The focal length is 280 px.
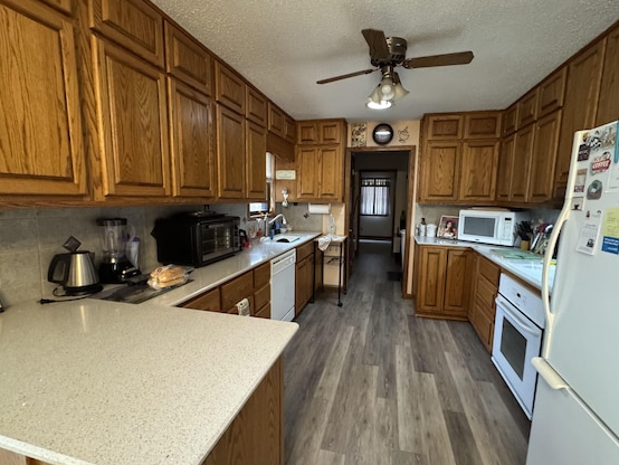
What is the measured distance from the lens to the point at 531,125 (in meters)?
2.44

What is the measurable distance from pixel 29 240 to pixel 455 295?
3517 millimetres

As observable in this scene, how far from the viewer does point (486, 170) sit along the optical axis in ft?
10.4

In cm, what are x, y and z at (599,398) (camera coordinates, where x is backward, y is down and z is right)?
(-89, 55, 97)

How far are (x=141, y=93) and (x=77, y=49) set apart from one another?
0.31 meters

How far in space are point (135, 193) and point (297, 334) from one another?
2041mm

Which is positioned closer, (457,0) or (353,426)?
(457,0)

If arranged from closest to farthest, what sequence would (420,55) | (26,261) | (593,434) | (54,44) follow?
(593,434) → (54,44) → (26,261) → (420,55)

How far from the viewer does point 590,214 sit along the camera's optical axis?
3.22ft

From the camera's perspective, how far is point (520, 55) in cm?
188

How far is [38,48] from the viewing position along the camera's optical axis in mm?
1061

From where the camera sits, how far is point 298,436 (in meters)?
1.65

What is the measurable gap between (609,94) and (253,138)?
8.16ft

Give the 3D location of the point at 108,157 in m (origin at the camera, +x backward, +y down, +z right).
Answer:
(-1.31, -0.34, -0.90)

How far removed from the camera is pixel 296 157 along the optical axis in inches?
149

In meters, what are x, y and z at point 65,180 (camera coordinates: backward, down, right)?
(-1.15, -0.21, -0.96)

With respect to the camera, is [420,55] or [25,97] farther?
[420,55]

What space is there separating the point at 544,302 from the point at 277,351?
1.17 m

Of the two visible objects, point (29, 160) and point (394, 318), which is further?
point (394, 318)

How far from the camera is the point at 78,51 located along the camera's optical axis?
1194mm

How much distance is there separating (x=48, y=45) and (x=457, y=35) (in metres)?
2.01

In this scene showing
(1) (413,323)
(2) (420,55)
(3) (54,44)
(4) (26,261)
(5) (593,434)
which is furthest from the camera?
(1) (413,323)

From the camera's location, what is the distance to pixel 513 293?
75.7 inches
